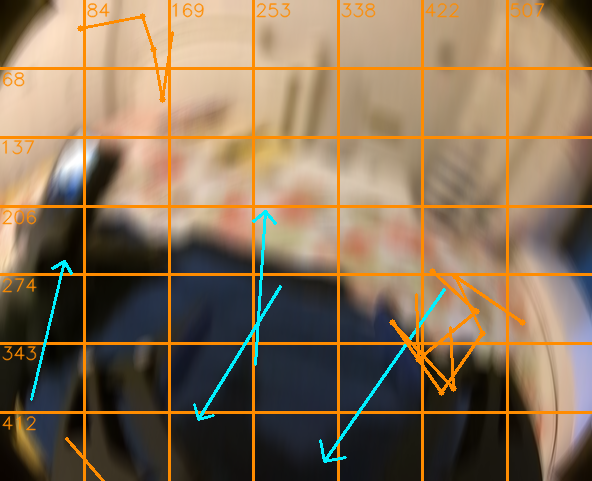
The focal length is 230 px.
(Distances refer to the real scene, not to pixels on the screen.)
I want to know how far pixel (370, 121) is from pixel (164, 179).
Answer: My estimate is 0.937 meters.
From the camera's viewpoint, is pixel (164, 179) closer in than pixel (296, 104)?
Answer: yes
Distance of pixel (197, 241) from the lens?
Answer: 0.239 meters or so.
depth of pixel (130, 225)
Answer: 0.238 meters.
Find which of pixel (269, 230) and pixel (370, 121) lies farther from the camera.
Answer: Looks like pixel (370, 121).
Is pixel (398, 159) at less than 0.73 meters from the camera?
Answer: no
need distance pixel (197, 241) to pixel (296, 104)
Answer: Around 0.997 meters.
